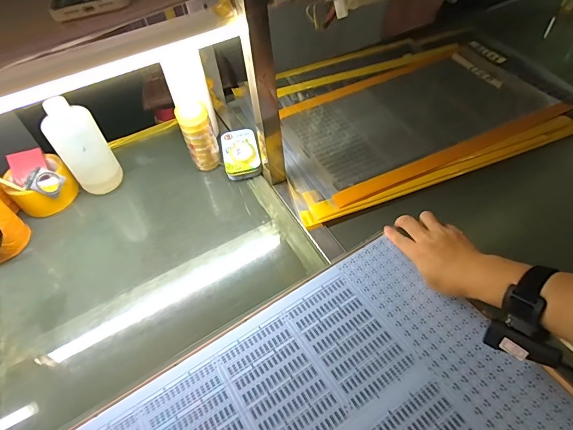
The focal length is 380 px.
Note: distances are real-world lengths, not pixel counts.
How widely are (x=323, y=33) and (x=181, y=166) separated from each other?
1.387 metres

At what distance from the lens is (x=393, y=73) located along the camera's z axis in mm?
844

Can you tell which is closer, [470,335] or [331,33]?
[470,335]

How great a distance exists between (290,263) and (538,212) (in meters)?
1.222

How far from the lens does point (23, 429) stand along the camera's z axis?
446 millimetres

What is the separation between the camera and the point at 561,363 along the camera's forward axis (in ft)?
1.252

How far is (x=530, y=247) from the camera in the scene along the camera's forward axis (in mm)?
1435

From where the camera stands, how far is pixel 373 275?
0.532 meters

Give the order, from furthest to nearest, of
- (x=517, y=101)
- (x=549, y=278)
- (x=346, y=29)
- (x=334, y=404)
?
(x=346, y=29)
(x=517, y=101)
(x=334, y=404)
(x=549, y=278)

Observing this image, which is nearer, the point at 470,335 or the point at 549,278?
the point at 549,278

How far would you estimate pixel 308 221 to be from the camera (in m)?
0.597

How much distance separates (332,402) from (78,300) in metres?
0.383

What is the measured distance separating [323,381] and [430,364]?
12.9cm

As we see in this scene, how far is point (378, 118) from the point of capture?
0.761 metres

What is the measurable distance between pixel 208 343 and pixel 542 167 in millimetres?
1320

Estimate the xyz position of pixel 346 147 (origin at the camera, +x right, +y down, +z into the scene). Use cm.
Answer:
(11.2, -12.6, 71.0)

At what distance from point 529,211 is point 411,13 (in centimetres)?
85.3

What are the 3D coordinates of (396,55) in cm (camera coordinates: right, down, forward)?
(25.5, -36.8, 88.1)

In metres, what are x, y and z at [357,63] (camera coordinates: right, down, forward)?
(0.167, -0.353, 0.885)

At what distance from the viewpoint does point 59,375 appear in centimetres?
47.4

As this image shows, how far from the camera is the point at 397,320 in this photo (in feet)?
1.597

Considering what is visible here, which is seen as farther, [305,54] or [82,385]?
[305,54]

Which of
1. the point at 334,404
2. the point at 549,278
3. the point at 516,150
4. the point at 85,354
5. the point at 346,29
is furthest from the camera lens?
the point at 346,29
